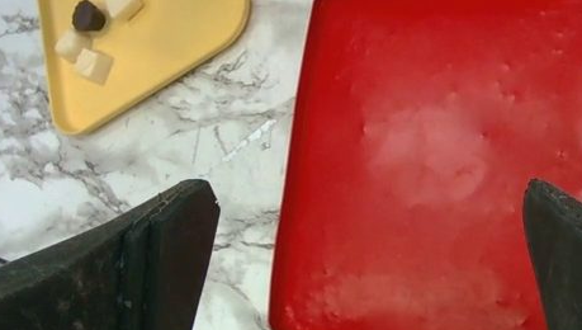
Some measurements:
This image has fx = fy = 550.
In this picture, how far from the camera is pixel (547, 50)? About 30.9 centimeters.
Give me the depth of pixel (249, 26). About 44.3 centimeters.
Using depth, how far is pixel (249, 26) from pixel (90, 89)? About 17.4 centimeters.
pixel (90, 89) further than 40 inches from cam No.
